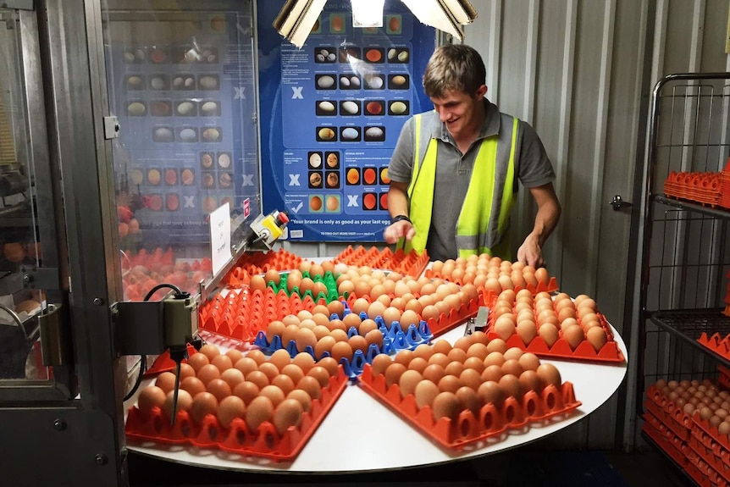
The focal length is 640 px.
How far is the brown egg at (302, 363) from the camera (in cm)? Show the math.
Edges: (296, 355), (311, 368)
True size ~ 5.5 cm
Apparent size = sqrt((311 - 296)**2 + (368 - 355)**2) = 20 px
Depth = focal length * true size / apparent size = 640 * 5.5 / 20 = 176.0 cm
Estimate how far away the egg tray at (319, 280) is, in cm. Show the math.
Edges: (267, 286), (337, 286)
True size ~ 28.2 cm
Apparent size = 337 - 267 = 70 px
Depth = focal length * true size / apparent size = 640 * 28.2 / 70 = 257.8 cm
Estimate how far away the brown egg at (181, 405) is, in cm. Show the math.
Edges: (164, 403), (192, 403)
True size ~ 6.8 cm
Apparent size = 192 - 164 = 28 px
Depth = focal length * true size / apparent size = 640 * 6.8 / 28 = 155.4 cm
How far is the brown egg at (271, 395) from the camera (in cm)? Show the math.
Edges: (264, 387), (281, 401)
True size ~ 5.4 cm
Apparent size = sqrt((281 - 264)**2 + (401 - 387)**2) = 22 px
Depth = focal length * true size / apparent size = 640 * 5.4 / 22 = 157.1 cm
